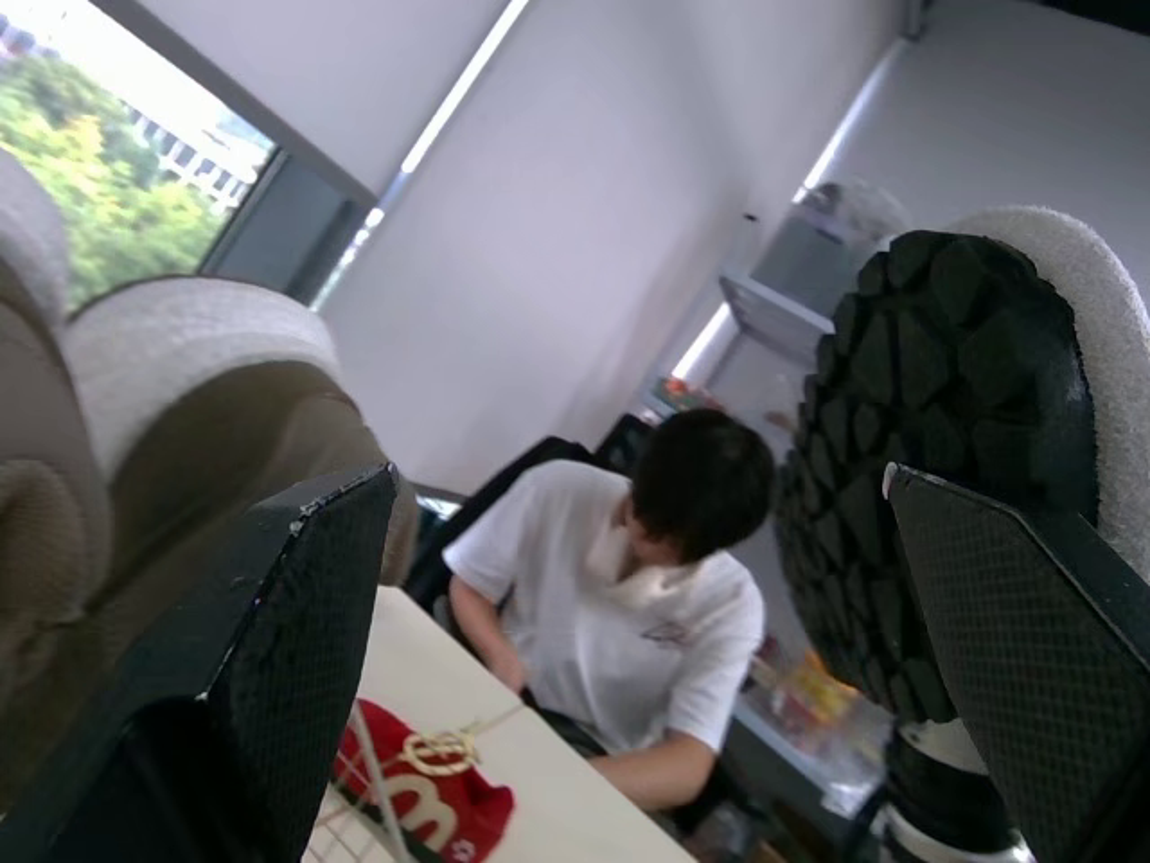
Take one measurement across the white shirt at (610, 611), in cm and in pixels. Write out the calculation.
True size: about 47.6 cm
Edges: (481, 517), (733, 702)
Apparent size = sqrt((733 - 481)^2 + (702 - 517)^2) = 313 px
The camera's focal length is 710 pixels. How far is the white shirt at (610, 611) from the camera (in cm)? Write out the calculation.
Depth = focal length * true size / apparent size = 710 * 47.6 / 313 = 108.0 cm
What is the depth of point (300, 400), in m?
0.179
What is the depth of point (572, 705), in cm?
110.4
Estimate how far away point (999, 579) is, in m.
0.077
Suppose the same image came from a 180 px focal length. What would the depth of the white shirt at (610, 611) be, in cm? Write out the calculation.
Depth = focal length * true size / apparent size = 180 * 47.6 / 313 = 27.4 cm
